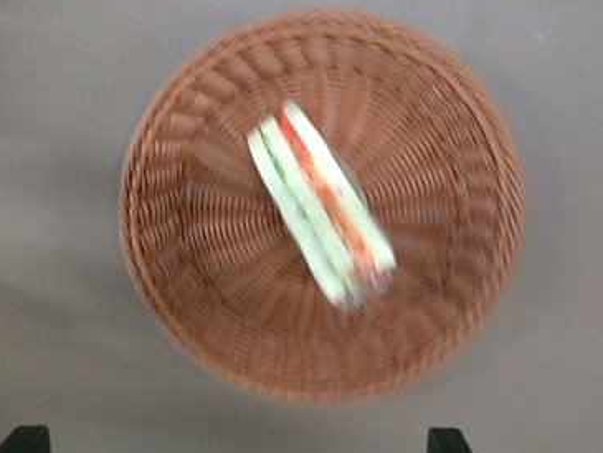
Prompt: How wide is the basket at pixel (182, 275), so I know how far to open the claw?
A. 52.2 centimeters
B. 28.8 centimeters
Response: B. 28.8 centimeters

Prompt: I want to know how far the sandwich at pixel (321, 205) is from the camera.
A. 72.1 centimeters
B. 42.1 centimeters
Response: B. 42.1 centimeters

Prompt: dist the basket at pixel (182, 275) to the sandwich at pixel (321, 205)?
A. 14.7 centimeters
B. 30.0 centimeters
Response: A. 14.7 centimeters

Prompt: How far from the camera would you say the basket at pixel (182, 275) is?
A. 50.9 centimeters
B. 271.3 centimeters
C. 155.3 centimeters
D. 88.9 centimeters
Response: A. 50.9 centimeters

